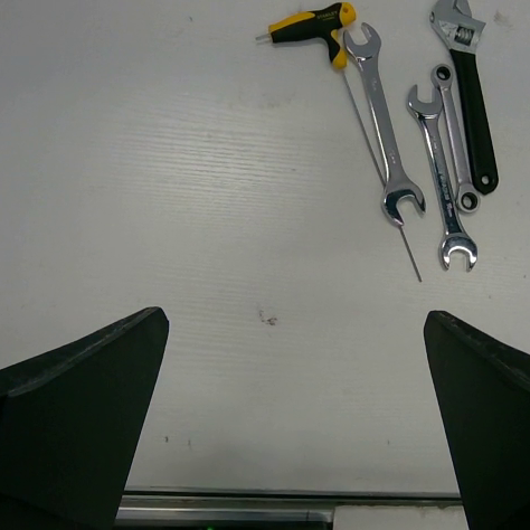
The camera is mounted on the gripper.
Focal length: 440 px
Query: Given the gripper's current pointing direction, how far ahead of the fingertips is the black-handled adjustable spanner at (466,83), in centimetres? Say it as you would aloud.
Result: thirty centimetres
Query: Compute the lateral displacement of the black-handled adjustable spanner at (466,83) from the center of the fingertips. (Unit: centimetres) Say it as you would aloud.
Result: right fourteen centimetres
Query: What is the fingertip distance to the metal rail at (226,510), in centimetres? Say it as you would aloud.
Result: twenty-eight centimetres
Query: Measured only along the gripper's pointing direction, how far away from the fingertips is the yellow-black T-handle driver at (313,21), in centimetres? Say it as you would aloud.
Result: thirty-one centimetres
